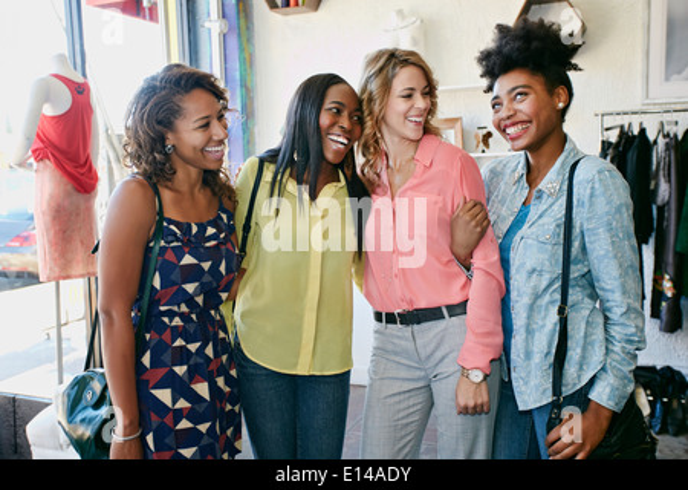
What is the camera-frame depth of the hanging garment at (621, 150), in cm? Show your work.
Edges: (630, 124), (618, 170)
Actual size across the line of sight ≈ 27.2 cm
Apparent size = sqrt((630 - 618)^2 + (170 - 124)^2) = 48 px
Focal length ≈ 560 px
Distance from the camera = focal length * actual size / apparent size = 560 * 27.2 / 48 = 317.3 cm
